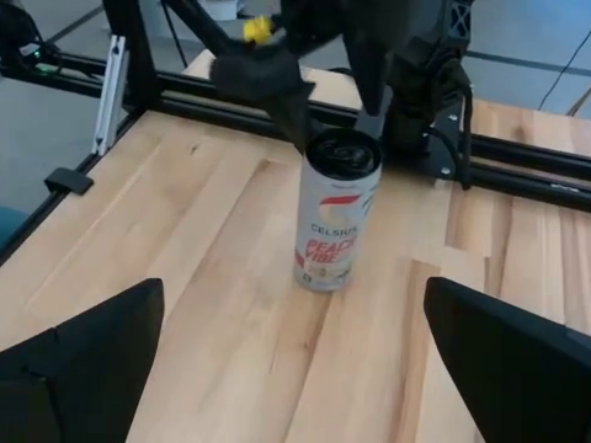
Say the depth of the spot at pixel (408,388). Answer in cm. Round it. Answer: 34
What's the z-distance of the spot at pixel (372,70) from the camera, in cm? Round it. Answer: 33
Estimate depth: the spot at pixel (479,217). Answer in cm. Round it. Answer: 47
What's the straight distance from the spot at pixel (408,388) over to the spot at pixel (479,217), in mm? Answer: 223
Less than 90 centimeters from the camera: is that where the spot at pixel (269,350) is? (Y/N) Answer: Y
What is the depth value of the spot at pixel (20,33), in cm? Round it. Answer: 57
